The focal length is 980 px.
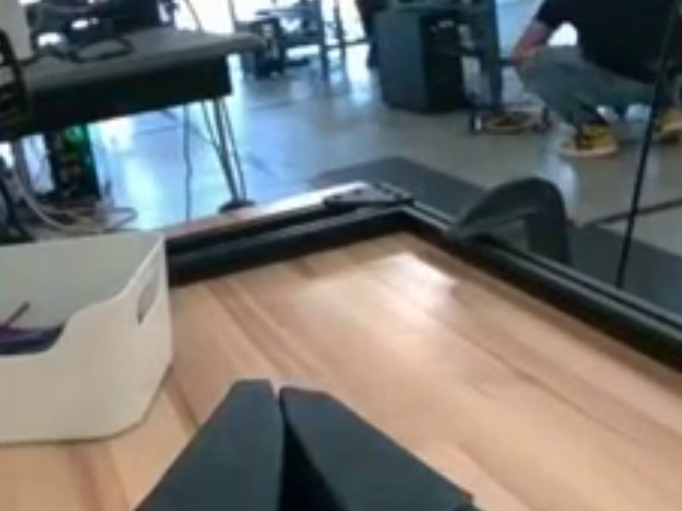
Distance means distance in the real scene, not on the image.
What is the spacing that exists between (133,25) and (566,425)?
1.045 meters

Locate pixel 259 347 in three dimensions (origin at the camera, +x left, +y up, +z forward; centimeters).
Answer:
(5.5, -6.0, 63.7)

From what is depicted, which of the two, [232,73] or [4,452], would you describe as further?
[232,73]

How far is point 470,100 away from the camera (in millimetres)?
5079

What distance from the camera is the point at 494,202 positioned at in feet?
2.473

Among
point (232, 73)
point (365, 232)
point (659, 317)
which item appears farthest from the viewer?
point (232, 73)

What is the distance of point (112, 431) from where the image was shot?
53.6 centimetres

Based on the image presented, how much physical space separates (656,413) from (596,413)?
28mm

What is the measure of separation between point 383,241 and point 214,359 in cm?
22.9

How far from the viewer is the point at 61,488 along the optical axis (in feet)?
1.606

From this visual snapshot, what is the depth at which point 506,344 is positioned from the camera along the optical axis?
0.606m

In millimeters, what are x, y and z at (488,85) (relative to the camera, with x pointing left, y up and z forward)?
(-694, 828, 4913)

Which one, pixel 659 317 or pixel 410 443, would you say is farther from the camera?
pixel 659 317

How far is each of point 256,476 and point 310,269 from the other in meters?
0.687

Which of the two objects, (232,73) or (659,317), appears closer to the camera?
(659,317)

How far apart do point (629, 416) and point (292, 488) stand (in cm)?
45.3

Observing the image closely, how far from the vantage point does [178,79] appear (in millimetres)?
1116

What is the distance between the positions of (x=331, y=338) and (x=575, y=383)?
0.162m

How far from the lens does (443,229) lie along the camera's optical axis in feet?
2.545

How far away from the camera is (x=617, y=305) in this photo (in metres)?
0.604

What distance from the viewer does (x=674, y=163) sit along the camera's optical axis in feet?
12.592

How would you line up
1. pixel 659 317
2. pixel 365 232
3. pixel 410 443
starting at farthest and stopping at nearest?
pixel 365 232 → pixel 659 317 → pixel 410 443

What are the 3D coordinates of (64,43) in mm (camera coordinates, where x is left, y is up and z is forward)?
(365, 280, 1246)
